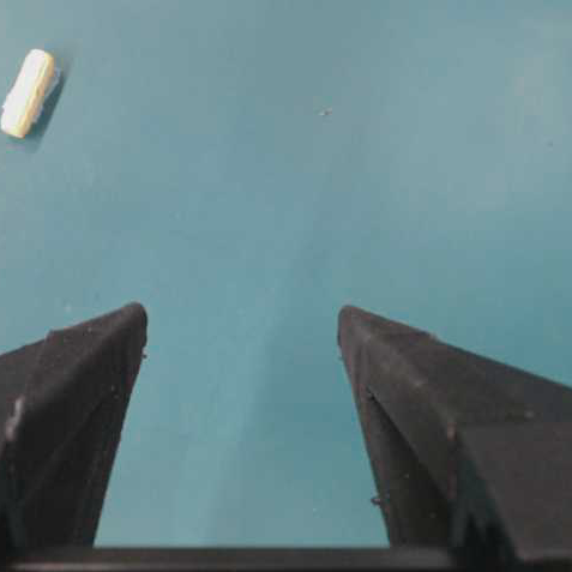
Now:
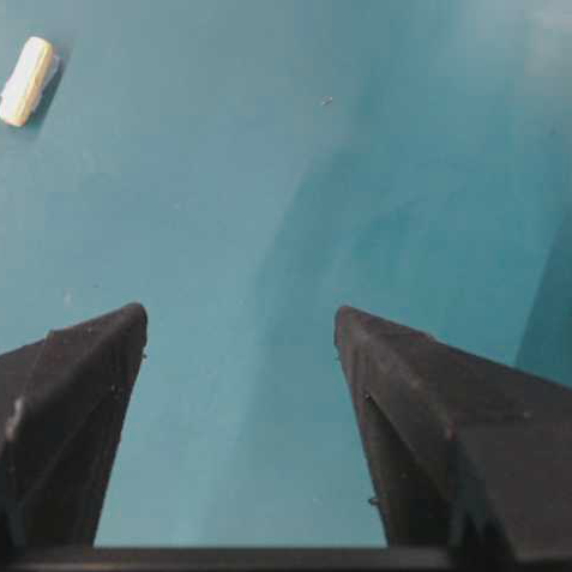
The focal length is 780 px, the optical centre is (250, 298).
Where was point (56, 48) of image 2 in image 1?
[57, 61]
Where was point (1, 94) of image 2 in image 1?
[3, 105]
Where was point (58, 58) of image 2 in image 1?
[59, 70]
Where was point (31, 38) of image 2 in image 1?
[33, 51]
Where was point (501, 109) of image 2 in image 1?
[500, 120]
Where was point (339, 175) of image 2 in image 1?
[339, 185]
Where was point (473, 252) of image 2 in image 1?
[472, 261]
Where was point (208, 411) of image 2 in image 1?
[208, 421]
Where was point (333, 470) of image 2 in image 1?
[334, 480]
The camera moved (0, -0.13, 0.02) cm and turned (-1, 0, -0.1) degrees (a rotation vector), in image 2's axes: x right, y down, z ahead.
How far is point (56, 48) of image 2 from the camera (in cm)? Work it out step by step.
In image 1: (57, 61)
Lens distortion: small
Without the rotation = (57, 61) rotated by (1, 0, 0.1) degrees = (56, 46)
Shift in y = 46 - 48 = -2 px, too small to triangulate
Depth ~ 21.4 cm
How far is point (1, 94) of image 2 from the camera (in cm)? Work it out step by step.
In image 1: (3, 105)
Lens distortion: small
Without the rotation = (3, 105) rotated by (1, 0, 0.1) degrees = (2, 90)
Shift in y = 90 - 94 = -4 px, too small to triangulate
Depth ~ 21.0 cm
